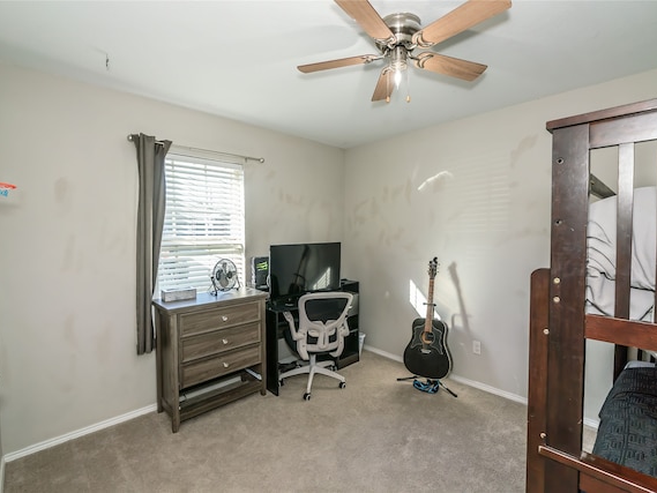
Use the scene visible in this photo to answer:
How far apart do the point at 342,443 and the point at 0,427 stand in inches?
83.3

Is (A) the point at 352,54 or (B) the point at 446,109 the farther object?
(B) the point at 446,109

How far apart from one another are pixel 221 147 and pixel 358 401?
8.35ft

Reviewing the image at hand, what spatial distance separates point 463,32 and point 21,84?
2665 mm

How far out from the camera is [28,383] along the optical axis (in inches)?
85.0

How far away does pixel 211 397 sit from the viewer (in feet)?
8.56

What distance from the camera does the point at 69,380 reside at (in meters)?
2.31

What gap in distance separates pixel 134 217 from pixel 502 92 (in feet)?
9.65

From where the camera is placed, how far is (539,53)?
1.86 meters

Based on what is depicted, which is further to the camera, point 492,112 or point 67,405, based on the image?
point 492,112

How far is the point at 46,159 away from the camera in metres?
2.18

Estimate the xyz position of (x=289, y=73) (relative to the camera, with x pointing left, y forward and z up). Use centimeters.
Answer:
(26, 215, 114)

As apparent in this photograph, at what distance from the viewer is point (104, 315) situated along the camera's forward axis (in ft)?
7.99

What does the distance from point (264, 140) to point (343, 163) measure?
1.14 m

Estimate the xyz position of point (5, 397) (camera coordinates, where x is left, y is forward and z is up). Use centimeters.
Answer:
(201, 208, -94)

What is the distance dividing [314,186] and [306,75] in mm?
1669

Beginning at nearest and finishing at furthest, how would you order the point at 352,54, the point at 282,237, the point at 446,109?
the point at 352,54
the point at 446,109
the point at 282,237

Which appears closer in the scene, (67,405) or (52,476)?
(52,476)

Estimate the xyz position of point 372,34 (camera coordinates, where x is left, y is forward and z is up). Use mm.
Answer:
(-189, 1383, 906)

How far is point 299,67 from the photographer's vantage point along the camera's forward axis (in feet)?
5.36

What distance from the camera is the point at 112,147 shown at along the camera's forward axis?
7.96 feet

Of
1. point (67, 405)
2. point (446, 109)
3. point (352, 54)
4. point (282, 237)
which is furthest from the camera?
point (282, 237)

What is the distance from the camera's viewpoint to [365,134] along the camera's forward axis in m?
3.47
